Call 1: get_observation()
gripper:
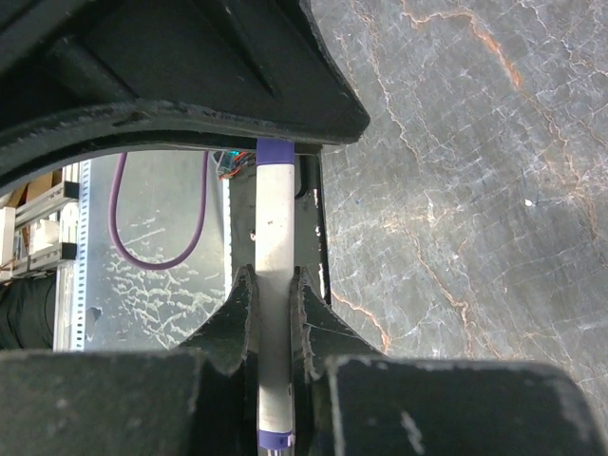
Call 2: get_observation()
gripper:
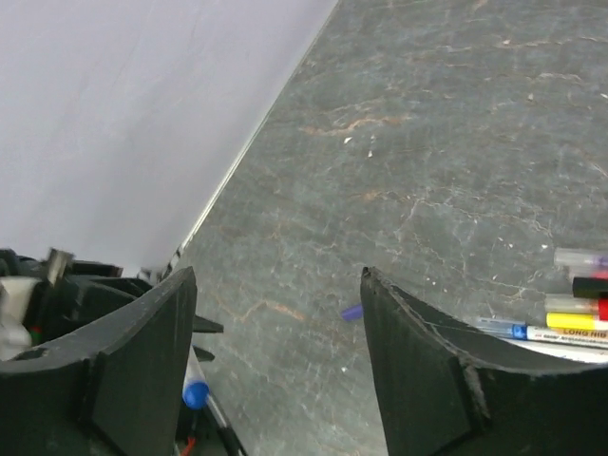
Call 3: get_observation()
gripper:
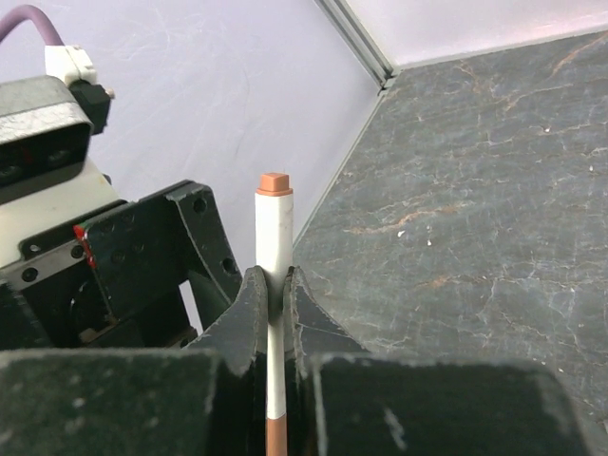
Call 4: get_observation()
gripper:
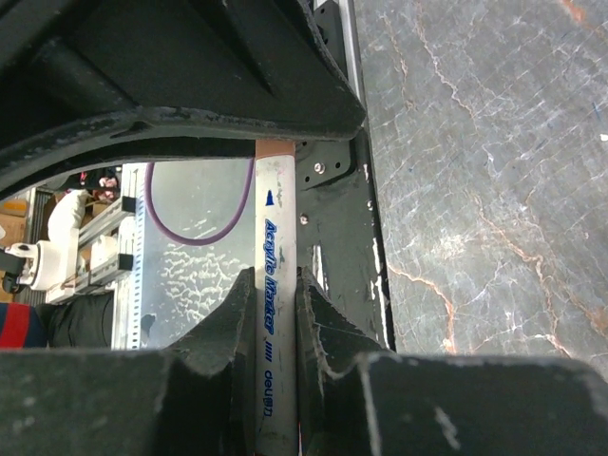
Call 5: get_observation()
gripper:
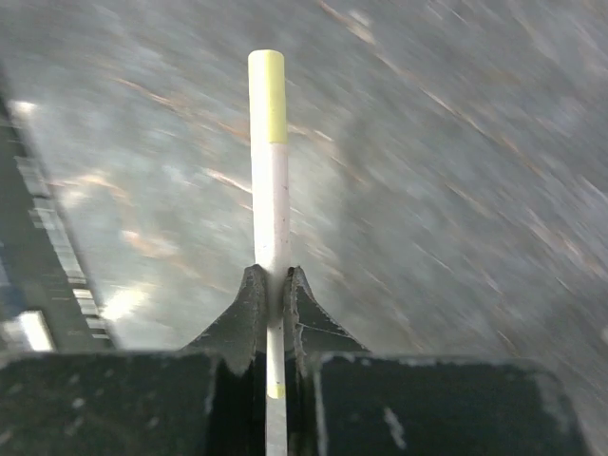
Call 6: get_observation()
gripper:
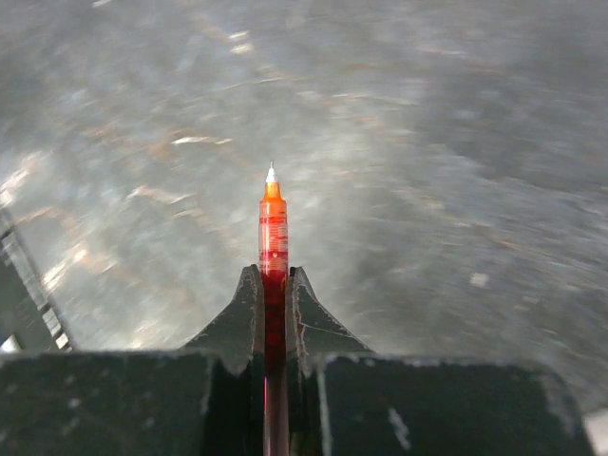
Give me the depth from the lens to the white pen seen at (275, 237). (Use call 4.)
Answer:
The camera is 12.1 cm from the white pen seen at (275, 237).
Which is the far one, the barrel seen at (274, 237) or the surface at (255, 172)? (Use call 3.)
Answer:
The surface at (255, 172) is more distant.
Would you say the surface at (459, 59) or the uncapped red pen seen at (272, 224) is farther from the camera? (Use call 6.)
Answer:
The surface at (459, 59) is deeper.
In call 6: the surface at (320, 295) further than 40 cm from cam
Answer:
Nope
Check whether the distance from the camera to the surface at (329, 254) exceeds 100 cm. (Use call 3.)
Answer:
Nope
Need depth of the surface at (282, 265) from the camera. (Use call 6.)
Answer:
Its depth is about 12.7 cm.
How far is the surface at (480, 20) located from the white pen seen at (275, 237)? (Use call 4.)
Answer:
About 29.2 cm, straight-line.
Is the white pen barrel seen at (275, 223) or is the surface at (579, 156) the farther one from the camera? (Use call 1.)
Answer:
The surface at (579, 156) is the more distant one.
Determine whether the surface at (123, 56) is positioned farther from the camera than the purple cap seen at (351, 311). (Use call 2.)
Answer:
Yep
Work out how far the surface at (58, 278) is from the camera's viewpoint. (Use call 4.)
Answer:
86.2 cm.
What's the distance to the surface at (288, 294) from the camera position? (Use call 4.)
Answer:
Roughly 11.7 cm from the viewpoint.
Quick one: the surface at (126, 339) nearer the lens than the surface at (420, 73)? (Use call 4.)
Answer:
Nope
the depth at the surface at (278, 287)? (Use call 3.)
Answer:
About 12.0 cm from the camera.
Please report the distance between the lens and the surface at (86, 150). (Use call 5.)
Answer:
Depth: 24.4 cm.
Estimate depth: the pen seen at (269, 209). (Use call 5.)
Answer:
13.6 cm, roughly.
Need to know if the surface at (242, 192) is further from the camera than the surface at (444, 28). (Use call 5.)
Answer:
Yep
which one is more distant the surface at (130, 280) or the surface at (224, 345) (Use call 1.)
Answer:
It would be the surface at (130, 280).
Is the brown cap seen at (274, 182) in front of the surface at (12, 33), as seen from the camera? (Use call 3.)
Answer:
Yep
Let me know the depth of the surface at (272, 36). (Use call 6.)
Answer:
Roughly 20.8 cm from the viewpoint.
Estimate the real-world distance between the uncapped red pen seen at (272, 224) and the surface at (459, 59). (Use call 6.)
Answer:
They're about 11.5 cm apart.
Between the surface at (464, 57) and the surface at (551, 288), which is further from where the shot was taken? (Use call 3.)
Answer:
The surface at (464, 57).
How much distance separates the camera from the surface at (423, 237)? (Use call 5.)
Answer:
18.2 cm from the camera.
